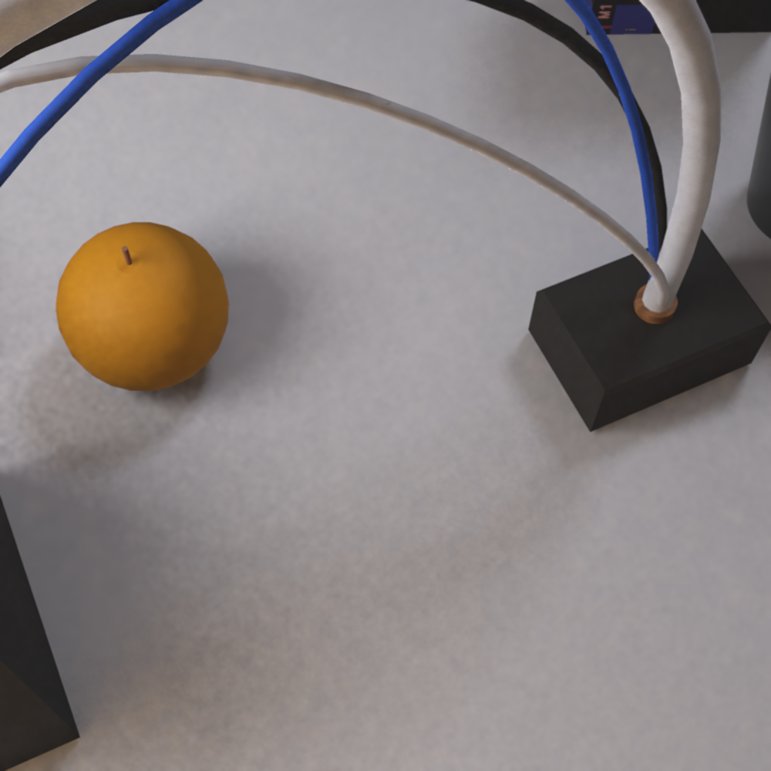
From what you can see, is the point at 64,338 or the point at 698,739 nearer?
the point at 698,739

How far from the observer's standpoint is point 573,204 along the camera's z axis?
15.93 inches

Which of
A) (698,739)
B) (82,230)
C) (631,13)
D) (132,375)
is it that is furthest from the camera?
(631,13)

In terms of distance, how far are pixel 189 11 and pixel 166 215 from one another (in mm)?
137

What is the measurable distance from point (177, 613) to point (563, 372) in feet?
0.643

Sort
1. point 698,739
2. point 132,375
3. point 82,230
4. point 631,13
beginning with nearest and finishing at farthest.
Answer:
1. point 698,739
2. point 132,375
3. point 82,230
4. point 631,13

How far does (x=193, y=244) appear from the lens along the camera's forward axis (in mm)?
501

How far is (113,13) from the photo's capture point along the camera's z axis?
273mm

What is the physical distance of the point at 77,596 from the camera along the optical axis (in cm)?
48.5

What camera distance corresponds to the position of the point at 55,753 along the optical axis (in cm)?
45.5

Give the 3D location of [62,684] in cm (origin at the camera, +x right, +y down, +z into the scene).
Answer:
(-12.7, 11.8, 46.4)

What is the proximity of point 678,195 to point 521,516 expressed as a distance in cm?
15.0

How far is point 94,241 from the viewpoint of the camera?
19.45 inches

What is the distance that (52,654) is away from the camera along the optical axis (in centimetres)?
46.8

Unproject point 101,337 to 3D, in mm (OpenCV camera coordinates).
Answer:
(-116, -20, 480)

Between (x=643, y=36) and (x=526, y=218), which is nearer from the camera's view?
(x=526, y=218)

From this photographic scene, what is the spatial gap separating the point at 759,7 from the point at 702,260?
0.183 m

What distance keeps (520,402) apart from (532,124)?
162 mm

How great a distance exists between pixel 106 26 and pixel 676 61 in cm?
37.7

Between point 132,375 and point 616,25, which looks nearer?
point 132,375

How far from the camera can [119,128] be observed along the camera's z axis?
1.978 ft

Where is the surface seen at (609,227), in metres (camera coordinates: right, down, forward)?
(0.080, -0.056, 0.421)

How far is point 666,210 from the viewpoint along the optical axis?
485mm
